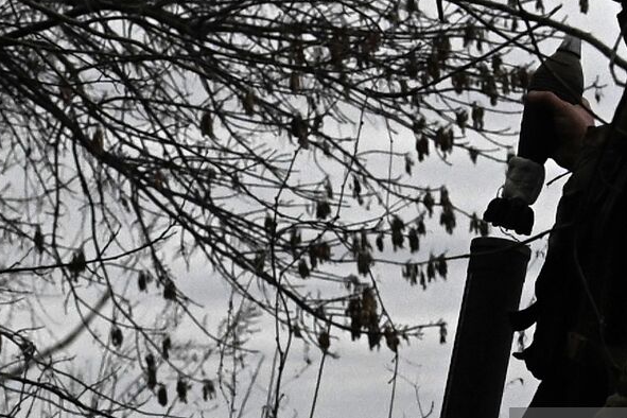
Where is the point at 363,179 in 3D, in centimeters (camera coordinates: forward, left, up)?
(564, -19, 11)

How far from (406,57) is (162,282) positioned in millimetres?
1276

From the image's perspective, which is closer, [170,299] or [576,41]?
[576,41]

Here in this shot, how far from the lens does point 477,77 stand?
5.57m

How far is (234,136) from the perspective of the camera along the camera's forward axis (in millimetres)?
5782

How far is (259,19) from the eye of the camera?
561 cm

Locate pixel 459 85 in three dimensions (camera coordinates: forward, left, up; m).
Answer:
(5.59, -0.55, 0.46)

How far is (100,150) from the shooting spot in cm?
589

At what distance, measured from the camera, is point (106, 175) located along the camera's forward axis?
6.04 m

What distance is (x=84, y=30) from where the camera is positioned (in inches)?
224

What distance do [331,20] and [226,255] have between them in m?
0.98

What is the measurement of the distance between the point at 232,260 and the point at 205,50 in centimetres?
80

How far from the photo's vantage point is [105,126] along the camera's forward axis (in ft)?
19.4

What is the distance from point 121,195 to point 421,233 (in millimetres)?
1300

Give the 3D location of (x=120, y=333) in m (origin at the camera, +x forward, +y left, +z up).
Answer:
(5.67, 0.71, -0.46)

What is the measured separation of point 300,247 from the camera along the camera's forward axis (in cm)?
559

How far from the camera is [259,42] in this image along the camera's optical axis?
5661 mm

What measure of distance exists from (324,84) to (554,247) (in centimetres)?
286

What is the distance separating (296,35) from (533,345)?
2.86 m

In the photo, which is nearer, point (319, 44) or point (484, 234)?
point (484, 234)
